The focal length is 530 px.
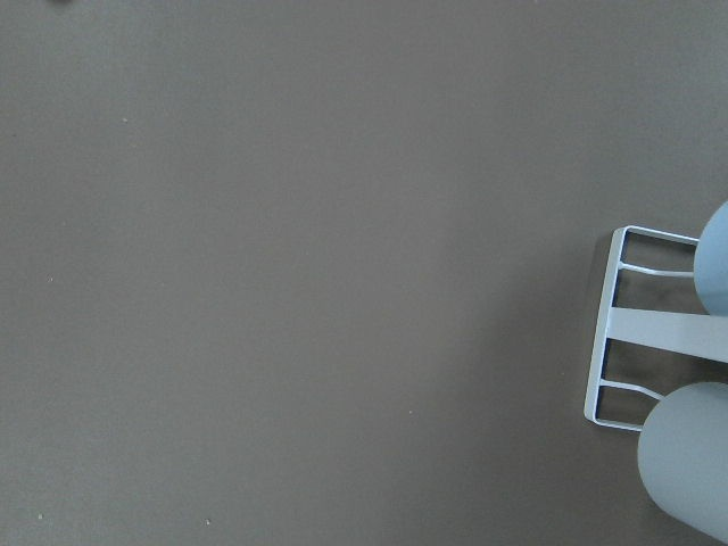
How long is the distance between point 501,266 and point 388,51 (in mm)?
165

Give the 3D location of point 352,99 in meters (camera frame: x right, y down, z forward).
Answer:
(-0.008, -0.120, 0.358)

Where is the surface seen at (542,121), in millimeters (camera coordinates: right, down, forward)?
(121, -106, 361)

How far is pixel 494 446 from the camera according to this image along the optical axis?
353 millimetres

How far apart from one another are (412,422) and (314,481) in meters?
0.07

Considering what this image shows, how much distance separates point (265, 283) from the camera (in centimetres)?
35.3

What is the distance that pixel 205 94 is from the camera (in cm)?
35.6

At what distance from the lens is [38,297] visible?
0.35 metres

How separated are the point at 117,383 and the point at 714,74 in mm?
458

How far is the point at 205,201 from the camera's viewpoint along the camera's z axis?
354 millimetres

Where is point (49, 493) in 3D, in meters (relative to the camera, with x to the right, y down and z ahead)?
(-0.206, 0.142, 0.345)

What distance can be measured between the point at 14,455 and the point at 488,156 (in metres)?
0.37

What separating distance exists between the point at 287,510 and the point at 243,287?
0.15 metres

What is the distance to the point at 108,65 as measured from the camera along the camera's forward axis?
355mm

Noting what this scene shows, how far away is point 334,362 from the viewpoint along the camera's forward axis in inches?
13.87

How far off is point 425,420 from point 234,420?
12.7cm

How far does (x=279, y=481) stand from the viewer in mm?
349

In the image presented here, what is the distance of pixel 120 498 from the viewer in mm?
346
